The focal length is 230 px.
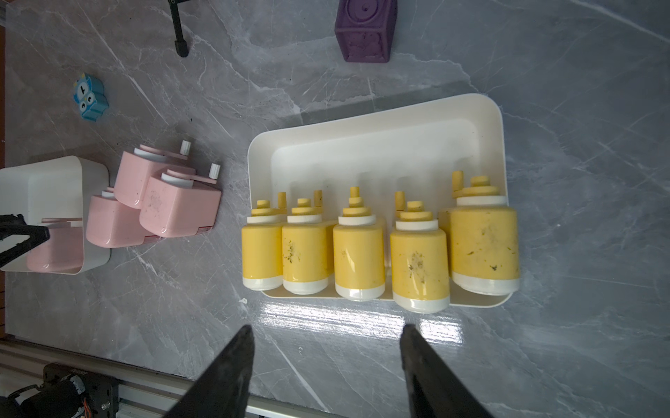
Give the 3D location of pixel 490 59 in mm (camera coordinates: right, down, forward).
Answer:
(174, -145, 251)

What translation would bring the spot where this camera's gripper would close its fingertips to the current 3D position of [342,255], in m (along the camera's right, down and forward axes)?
(0.013, -0.008, 0.113)

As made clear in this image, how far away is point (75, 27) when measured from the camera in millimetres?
461

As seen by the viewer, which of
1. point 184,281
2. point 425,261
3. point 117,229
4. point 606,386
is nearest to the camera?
point 425,261

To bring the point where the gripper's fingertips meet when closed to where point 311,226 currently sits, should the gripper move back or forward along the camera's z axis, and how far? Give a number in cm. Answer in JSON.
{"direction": "forward", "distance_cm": 12.8}

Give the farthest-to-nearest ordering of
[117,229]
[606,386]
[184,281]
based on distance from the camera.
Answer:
[184,281] → [117,229] → [606,386]

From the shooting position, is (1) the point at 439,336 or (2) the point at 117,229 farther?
(2) the point at 117,229

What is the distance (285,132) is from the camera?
0.938 feet

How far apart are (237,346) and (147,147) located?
0.328 metres

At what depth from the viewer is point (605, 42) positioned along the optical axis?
8.75 inches

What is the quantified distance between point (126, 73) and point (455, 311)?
618mm

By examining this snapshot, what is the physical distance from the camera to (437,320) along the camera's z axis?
264mm

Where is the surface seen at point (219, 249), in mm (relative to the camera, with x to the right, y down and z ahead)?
(-163, 64, 354)

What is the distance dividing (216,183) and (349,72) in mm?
241

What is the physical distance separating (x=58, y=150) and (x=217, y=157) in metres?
0.398

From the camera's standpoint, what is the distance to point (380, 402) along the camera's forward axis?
0.924 ft

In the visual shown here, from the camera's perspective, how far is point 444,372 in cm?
6.9

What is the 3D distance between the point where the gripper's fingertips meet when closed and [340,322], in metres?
0.221

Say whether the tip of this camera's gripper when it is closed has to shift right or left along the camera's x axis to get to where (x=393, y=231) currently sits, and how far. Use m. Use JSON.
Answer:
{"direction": "right", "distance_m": 0.058}

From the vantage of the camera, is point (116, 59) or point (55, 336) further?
point (55, 336)

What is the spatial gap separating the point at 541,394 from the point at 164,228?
0.441 m

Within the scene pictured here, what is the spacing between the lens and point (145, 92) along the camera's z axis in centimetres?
40.2

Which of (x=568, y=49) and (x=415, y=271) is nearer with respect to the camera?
(x=415, y=271)

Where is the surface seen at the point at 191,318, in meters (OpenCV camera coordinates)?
(-0.214, 0.167, 0.369)

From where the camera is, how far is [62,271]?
1.240 feet

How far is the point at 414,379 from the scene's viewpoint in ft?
0.271

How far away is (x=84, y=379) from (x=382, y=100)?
670mm
